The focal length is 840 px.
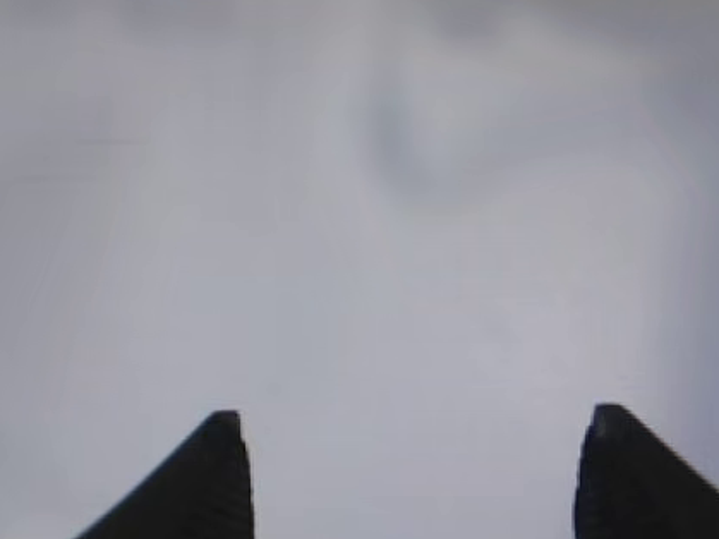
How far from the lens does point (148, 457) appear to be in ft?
1.107

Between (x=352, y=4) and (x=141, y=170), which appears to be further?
(x=141, y=170)

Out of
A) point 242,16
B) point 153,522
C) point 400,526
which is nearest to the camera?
point 153,522

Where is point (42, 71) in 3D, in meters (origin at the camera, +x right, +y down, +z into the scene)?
(-0.113, -0.071, 0.311)

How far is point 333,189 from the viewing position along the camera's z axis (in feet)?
0.963

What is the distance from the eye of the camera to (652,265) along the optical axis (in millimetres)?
272

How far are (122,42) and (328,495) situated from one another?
0.592 ft

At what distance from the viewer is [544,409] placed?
0.292 m

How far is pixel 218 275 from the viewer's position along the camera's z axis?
12.28 inches

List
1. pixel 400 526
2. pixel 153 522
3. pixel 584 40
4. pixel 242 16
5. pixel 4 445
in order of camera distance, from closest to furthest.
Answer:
pixel 153 522, pixel 584 40, pixel 242 16, pixel 400 526, pixel 4 445

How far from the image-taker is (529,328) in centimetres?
28.7

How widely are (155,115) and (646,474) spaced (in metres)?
0.246

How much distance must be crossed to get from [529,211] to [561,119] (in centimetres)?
3.2

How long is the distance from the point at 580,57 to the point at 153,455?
0.218 meters

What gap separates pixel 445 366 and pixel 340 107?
98mm

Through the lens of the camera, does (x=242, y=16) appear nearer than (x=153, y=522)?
No

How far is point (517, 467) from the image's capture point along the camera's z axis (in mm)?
300

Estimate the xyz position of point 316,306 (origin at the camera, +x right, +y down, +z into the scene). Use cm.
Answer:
(-1.5, 1.3, 30.5)

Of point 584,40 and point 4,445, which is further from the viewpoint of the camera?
point 4,445

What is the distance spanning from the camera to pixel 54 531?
357 mm

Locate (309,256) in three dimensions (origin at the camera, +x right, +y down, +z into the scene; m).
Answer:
(-0.018, -0.005, 0.301)

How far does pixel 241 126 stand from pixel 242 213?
31 millimetres

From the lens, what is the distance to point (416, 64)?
27.6 cm
